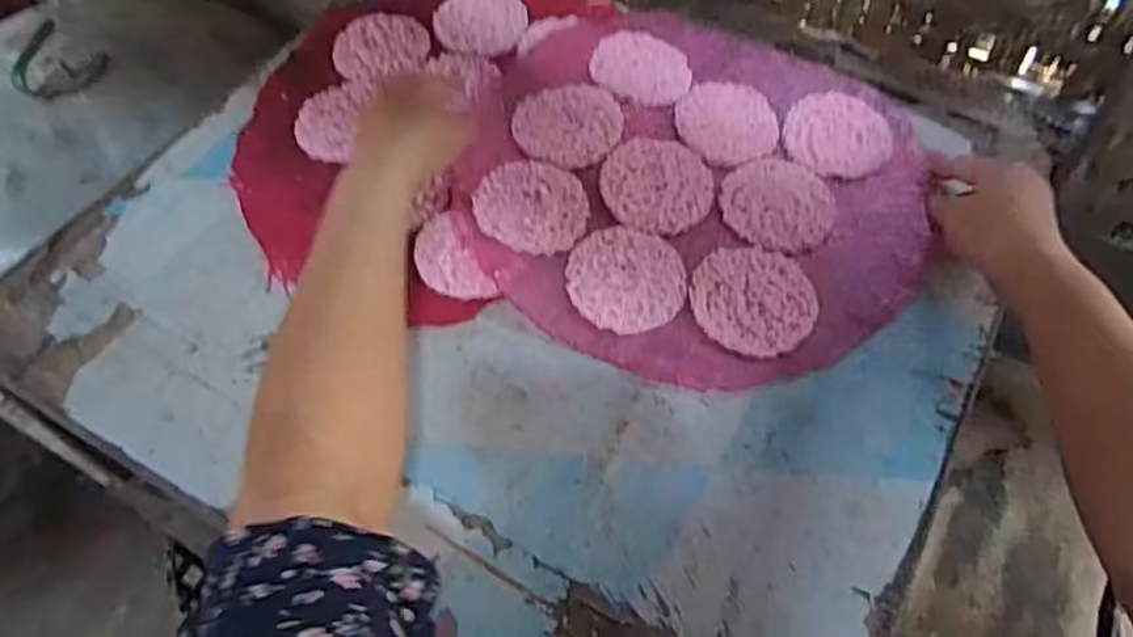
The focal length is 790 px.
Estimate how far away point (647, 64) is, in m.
0.634
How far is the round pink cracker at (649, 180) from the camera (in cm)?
57.2
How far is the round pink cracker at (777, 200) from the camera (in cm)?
56.8
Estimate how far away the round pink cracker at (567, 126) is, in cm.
59.5
